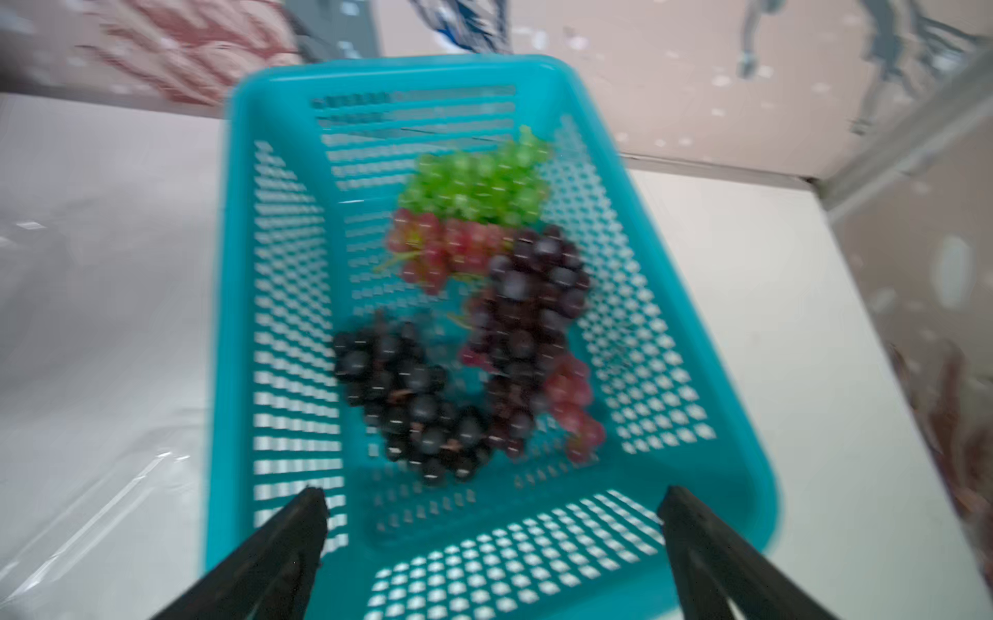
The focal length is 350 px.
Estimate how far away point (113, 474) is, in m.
0.23
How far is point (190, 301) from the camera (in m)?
0.28
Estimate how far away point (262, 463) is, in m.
0.17
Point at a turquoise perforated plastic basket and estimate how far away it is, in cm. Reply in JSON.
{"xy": [228, 321], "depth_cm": 17.8}
